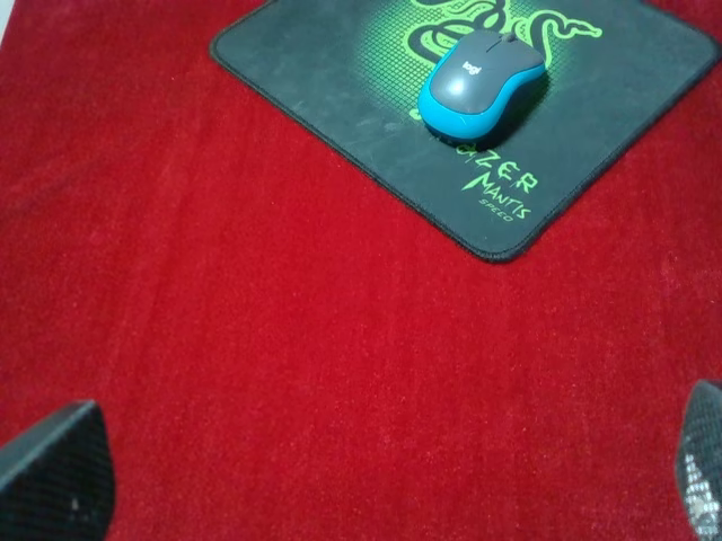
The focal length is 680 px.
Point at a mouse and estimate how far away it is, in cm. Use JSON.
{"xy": [478, 78], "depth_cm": 42.0}
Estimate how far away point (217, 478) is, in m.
0.342
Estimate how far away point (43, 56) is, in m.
0.506
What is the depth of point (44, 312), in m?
0.395
